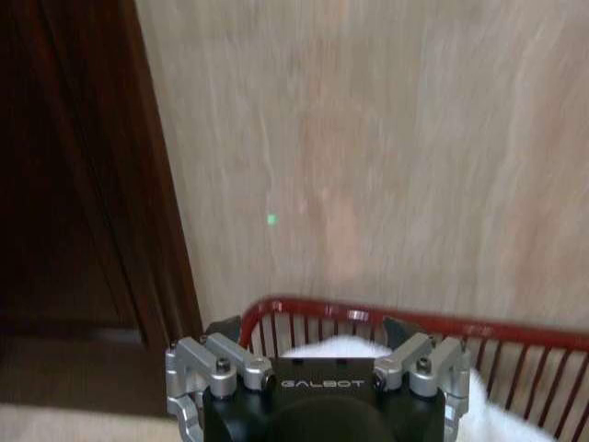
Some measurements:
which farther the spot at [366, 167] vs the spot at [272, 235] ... The spot at [272, 235]
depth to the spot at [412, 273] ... 32.2cm
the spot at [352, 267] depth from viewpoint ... 33.1cm
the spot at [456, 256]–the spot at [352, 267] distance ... 10.6cm
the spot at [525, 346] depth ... 30.1cm
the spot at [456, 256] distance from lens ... 30.7cm
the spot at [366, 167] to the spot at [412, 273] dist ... 10.5cm
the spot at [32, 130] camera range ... 44.0cm
